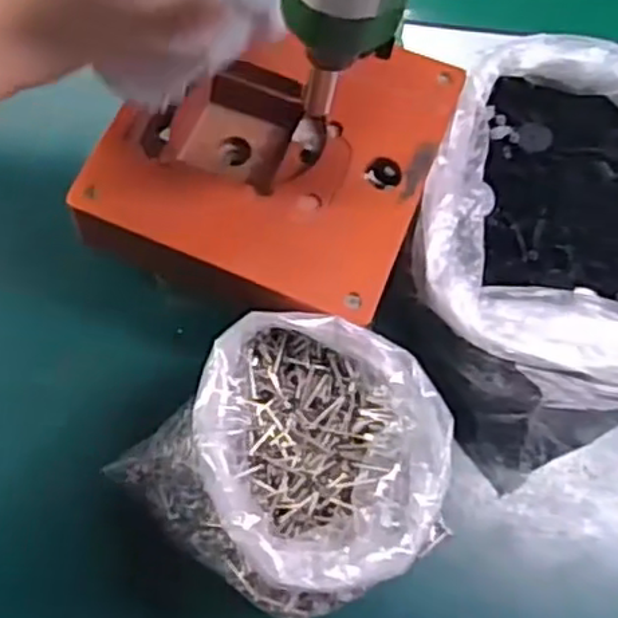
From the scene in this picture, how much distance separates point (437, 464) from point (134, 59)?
21.0 cm

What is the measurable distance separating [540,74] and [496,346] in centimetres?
15.5

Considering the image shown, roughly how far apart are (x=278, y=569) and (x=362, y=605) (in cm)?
9.4

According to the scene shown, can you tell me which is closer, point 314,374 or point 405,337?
point 314,374

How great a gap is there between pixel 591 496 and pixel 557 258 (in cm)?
11.9

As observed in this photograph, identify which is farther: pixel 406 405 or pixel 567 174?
pixel 567 174

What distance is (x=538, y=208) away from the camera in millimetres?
443

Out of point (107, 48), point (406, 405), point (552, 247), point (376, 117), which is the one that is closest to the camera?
point (107, 48)

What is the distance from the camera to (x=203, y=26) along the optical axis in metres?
0.327

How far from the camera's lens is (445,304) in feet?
1.247

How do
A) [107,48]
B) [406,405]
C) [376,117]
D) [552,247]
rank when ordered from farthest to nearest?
1. [552,247]
2. [376,117]
3. [406,405]
4. [107,48]

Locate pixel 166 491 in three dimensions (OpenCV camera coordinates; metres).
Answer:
(-0.064, 0.081, 0.358)

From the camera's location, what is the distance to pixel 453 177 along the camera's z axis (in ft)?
1.320

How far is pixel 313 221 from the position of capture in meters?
0.369

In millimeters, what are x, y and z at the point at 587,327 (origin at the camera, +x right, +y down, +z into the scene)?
(125, 7, 385)

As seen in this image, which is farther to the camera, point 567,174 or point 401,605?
point 567,174

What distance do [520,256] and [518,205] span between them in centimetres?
3.1

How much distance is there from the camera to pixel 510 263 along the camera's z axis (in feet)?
1.395

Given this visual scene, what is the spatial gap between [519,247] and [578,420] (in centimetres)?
9.2

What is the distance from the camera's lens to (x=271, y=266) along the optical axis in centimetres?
36.2

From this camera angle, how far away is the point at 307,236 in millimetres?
367

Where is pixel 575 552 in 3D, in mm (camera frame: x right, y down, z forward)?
(122, 112, 402)

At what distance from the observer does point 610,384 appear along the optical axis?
393 mm
